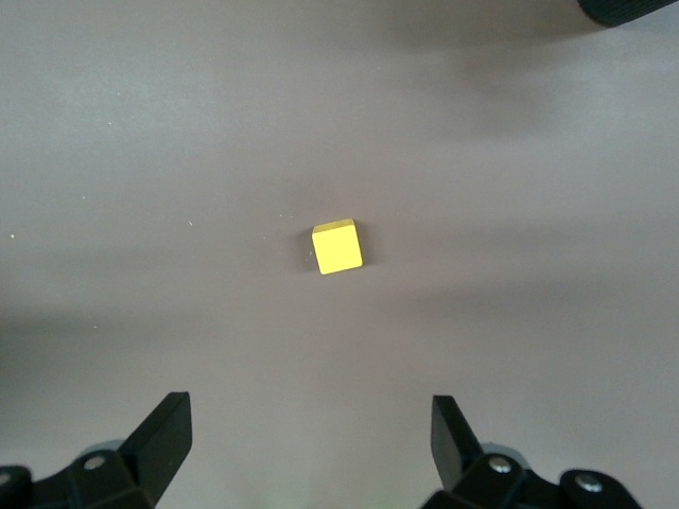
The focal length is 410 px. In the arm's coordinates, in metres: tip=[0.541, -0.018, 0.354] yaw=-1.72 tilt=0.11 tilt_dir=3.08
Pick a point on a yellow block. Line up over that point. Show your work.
Yellow block: at (335, 239)
Where the gripper would land: (327, 249)
Offset right in the image: about 0.011 m
Offset up in the image: about 0.011 m
Image right, in the arm's axes = (cos(yaw), sin(yaw)) = (cos(-1.72), sin(-1.72)) = (-0.149, -0.989)
Image up, in the arm's axes = (-sin(yaw), cos(yaw)) = (0.989, -0.149)
Move = offset right * image right + offset up * image up = 0.011 * (-0.149, -0.989) + 0.011 * (0.989, -0.149) = (0.009, -0.013) m
Goal = tip + move = (0.541, -0.018) + (0.009, -0.013) = (0.550, -0.031) m
Distance to move = sqrt(0.009^2 + (-0.013)^2) = 0.016 m
Lined up before the move (within 0.02 m)? 0.016 < 0.02, so yes
